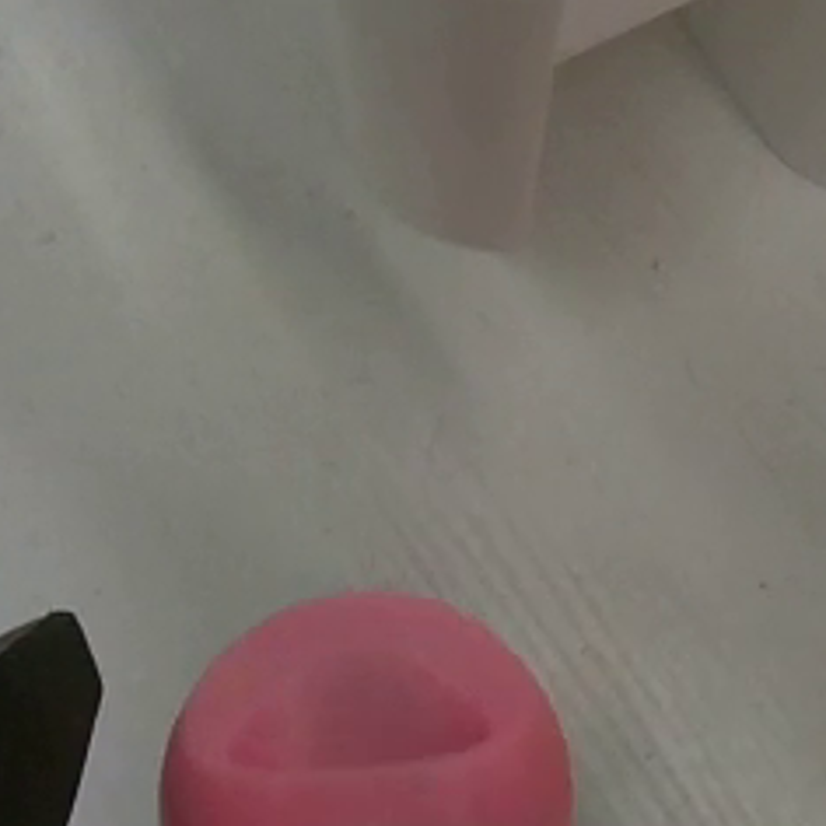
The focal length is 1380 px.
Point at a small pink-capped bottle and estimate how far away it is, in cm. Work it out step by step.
Position in the image: (369, 799)
Edges: (162, 798), (572, 798)
Size in pixels = 572 − 162 = 410 px
Actual size ≈ 4.0 cm
Depth = focal length × actual size ÷ size in pixels = 1380 × 4.0 ÷ 410 = 13.5 cm
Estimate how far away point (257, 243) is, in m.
0.27
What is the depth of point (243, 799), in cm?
12.8
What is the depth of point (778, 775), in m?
0.26
